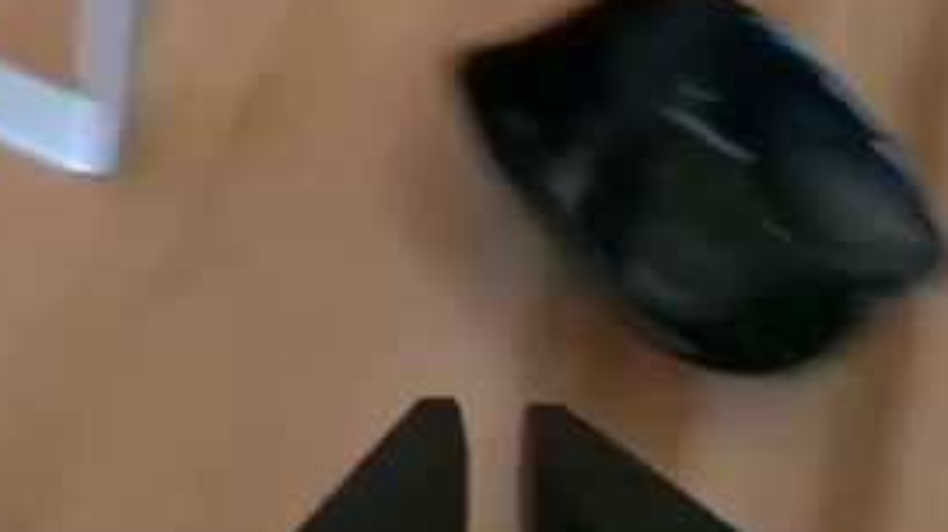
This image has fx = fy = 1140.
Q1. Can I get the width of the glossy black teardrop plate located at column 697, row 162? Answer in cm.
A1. 8.6 centimetres

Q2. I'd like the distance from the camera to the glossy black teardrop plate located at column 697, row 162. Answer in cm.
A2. 23.5 centimetres

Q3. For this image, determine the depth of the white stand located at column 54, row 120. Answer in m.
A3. 0.230 metres

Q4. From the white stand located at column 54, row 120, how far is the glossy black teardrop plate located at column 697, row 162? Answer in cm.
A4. 13.2 centimetres

